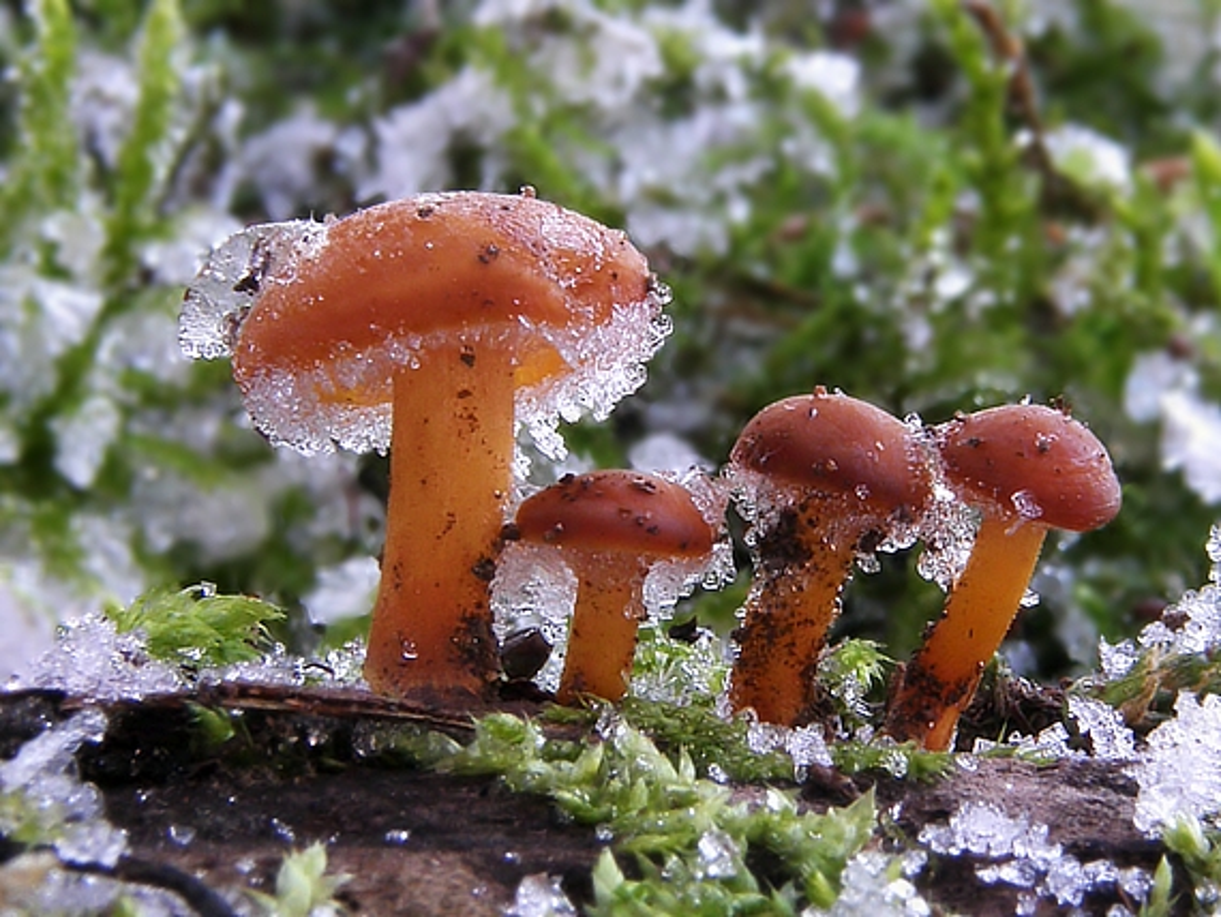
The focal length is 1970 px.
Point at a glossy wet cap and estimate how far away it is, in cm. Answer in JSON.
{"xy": [440, 281], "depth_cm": 13.1}
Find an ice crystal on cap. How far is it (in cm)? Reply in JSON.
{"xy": [240, 283], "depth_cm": 14.3}
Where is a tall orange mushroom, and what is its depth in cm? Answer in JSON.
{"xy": [429, 382], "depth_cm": 14.2}
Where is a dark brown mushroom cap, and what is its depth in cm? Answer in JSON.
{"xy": [617, 515], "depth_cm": 13.6}
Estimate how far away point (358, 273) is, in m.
0.132
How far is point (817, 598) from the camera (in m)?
0.143
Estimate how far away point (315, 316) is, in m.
0.134
